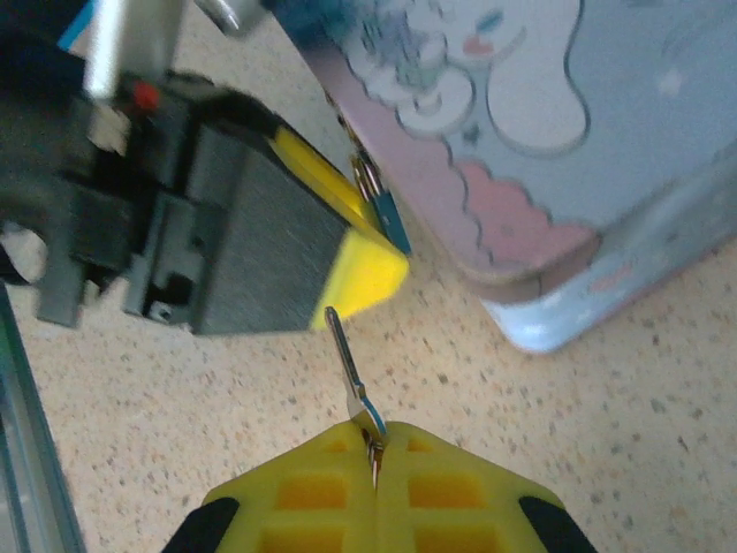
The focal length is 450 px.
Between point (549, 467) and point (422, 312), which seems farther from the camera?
point (422, 312)

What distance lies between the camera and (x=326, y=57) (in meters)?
0.143

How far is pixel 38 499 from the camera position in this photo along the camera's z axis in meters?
0.257

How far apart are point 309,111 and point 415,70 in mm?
154

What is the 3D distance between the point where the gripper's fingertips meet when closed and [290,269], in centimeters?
5.8

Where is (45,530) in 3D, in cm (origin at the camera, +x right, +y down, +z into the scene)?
(-17.9, 13.7, 24.6)

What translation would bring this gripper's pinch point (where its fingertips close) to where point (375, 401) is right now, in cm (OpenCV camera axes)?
(0.1, 1.4, 9.1)

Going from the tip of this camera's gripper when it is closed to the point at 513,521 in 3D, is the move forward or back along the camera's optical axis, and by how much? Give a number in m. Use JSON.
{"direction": "back", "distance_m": 0.035}

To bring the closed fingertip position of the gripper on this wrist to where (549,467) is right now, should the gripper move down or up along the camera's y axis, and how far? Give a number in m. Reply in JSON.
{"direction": "down", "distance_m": 0.027}

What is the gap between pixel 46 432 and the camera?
0.276m

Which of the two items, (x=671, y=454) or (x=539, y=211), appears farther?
(x=671, y=454)

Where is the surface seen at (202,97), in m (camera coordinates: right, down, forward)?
(-0.047, -0.051, 0.124)

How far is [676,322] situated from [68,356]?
1.094 feet

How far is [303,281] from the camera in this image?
0.435 ft

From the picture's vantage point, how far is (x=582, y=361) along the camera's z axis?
154 millimetres

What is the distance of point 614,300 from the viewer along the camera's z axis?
14.0cm

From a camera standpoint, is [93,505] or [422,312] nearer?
[422,312]

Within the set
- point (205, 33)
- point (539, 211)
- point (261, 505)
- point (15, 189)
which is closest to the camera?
point (261, 505)

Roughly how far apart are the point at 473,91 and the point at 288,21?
0.271 feet

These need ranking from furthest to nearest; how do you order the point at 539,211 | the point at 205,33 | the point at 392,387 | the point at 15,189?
the point at 205,33
the point at 392,387
the point at 15,189
the point at 539,211

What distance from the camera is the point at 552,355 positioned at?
16.0 cm

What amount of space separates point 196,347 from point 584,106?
213 mm

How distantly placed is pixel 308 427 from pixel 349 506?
137mm

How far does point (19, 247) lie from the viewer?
0.378 meters

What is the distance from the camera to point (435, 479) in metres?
0.072

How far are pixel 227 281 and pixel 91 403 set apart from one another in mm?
199

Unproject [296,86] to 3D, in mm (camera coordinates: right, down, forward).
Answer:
(-46, -121, 279)
